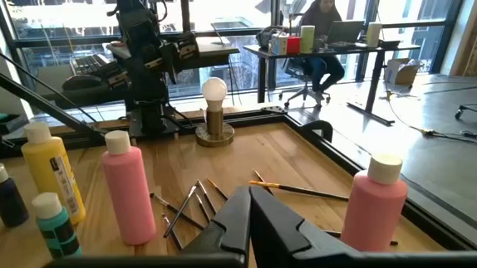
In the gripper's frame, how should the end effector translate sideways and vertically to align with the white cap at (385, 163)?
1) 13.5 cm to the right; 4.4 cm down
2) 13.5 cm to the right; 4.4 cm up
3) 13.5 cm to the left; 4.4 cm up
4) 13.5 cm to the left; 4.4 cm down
1

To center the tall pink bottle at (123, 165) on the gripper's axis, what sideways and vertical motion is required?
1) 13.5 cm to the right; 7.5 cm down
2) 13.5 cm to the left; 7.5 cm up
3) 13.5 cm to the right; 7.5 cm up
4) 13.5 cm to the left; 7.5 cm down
4

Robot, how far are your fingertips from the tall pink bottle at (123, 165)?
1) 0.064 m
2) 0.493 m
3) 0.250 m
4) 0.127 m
3

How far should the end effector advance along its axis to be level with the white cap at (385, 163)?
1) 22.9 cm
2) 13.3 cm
2

